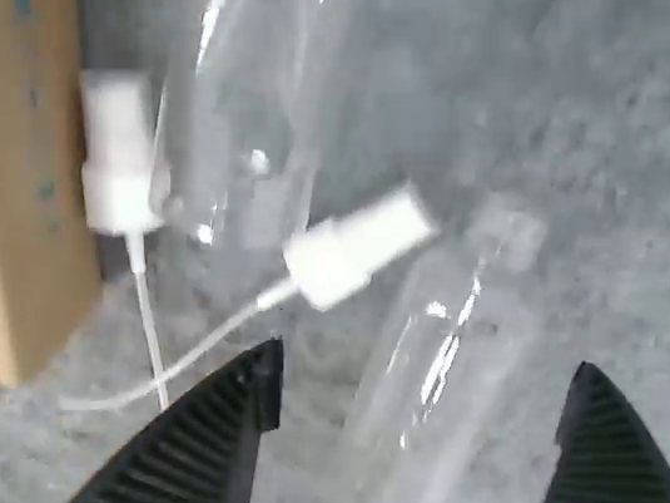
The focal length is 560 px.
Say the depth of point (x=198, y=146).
161 mm
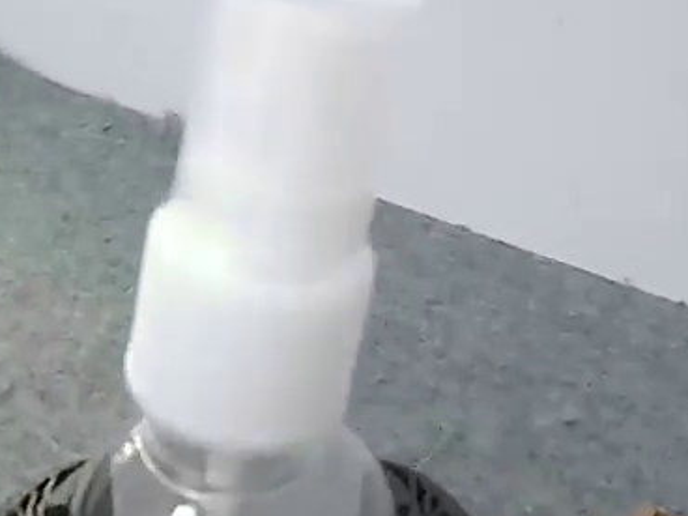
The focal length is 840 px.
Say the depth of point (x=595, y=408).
411 mm
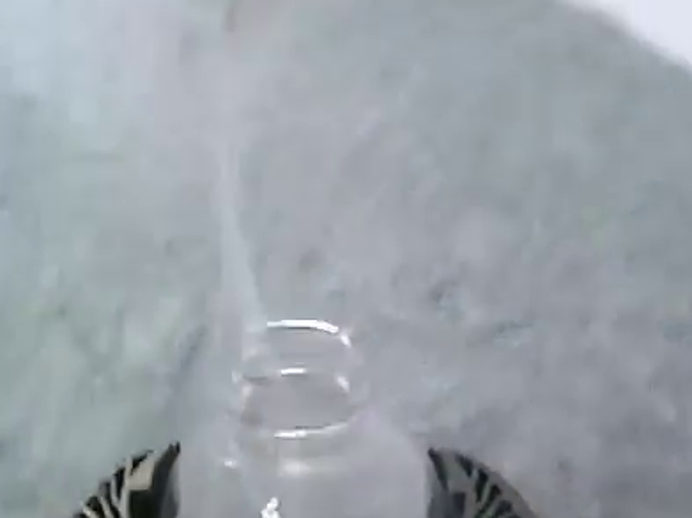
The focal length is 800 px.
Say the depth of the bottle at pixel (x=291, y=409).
248 mm
